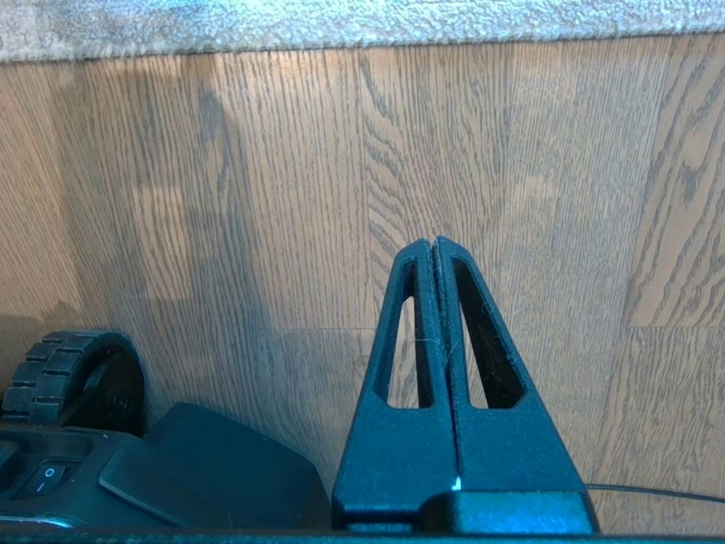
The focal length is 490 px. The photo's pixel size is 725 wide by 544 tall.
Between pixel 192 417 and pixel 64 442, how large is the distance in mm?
147

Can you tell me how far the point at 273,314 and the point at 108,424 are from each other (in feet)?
0.608

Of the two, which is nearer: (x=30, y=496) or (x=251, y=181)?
(x=30, y=496)

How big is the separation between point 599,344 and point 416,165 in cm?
26.4

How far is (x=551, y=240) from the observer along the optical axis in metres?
0.449

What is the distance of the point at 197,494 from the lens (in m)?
0.371

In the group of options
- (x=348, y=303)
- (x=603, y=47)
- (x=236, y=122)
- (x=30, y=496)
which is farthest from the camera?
(x=348, y=303)

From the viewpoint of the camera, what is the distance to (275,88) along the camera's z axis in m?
0.424

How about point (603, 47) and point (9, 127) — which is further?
point (9, 127)

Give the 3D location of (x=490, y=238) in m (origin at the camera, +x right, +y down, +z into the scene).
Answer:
(0.121, -0.031, 0.455)

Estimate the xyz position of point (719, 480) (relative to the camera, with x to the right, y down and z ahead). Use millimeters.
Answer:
(421, 247, 545)

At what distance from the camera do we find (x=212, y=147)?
452mm

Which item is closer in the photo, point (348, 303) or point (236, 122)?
point (236, 122)

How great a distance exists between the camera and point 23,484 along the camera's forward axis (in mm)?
341

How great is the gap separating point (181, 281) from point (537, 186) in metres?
0.364

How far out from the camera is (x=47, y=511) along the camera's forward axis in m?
0.313

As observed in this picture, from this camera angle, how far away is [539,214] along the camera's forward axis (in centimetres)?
44.0

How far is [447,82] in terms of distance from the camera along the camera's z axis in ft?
1.327

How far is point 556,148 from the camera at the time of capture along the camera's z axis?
41.4cm

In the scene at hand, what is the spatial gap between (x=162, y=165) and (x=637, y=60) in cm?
42.1

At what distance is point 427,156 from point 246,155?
0.164 m

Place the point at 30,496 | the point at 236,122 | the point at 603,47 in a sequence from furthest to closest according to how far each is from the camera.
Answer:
1. the point at 236,122
2. the point at 603,47
3. the point at 30,496

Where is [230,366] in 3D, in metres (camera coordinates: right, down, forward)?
(-0.146, 0.107, 0.553)
